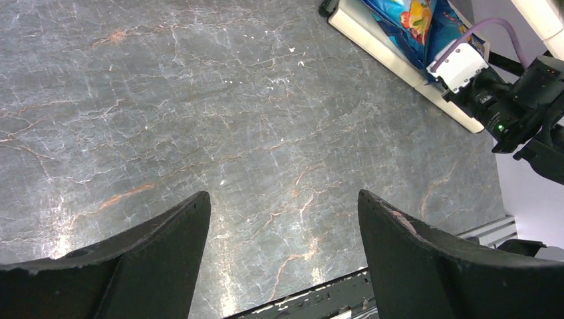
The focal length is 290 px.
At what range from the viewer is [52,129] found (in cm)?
27.4

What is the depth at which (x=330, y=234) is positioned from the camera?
433mm

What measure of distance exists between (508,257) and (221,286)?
1.081 feet

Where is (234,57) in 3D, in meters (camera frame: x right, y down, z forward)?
(-0.069, -0.137, 0.382)

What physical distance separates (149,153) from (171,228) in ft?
0.812

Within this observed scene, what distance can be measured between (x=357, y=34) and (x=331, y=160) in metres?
0.220

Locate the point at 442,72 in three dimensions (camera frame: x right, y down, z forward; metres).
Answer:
(0.243, -0.137, 0.445)

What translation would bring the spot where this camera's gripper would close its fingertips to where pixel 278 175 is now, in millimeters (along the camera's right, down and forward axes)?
(-9, 2, 248)

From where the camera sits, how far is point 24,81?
267 millimetres

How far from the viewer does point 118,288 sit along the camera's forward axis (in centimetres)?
6.8

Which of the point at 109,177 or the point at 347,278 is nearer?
the point at 109,177

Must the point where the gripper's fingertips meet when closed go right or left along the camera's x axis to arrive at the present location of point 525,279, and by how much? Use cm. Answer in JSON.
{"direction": "right", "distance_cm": 4.0}

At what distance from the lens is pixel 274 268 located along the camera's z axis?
0.379 m

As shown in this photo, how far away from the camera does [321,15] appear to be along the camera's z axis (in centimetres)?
47.0

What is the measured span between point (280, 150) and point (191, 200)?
280 millimetres

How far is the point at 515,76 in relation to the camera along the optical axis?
66.1 cm

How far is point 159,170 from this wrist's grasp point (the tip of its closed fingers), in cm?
22.0

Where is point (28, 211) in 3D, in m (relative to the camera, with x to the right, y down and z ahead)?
(-0.234, 0.047, 0.259)

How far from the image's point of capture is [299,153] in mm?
419

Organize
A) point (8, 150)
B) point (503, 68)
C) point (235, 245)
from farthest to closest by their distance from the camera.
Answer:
point (503, 68) → point (235, 245) → point (8, 150)

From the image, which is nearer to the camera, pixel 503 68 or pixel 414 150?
pixel 414 150

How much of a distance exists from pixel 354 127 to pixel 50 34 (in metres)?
0.406

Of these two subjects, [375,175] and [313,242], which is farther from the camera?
[375,175]

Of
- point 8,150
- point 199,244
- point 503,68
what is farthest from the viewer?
point 503,68

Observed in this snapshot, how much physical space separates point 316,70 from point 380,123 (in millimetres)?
156

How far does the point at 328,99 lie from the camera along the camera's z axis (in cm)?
45.9

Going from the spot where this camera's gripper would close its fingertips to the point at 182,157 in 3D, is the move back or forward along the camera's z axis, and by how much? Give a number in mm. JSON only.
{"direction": "forward", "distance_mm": 185}
